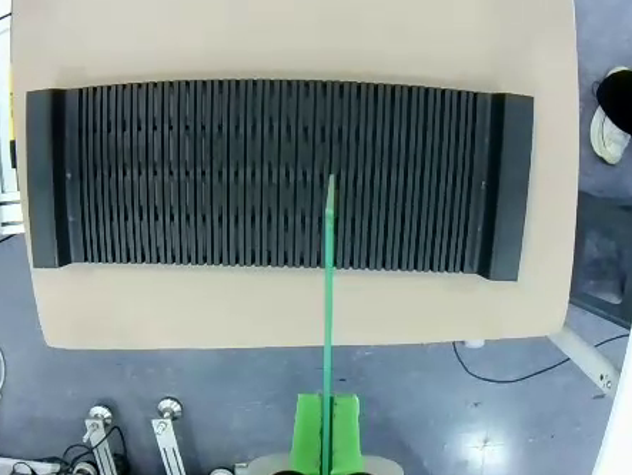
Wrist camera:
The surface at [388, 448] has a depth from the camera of 62.3 inches.
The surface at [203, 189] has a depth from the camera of 18.8 inches.
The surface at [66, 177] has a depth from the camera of 18.5 inches.
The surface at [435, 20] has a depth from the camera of 18.3 inches.
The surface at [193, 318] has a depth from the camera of 20.6 inches.
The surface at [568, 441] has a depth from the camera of 62.9 inches.
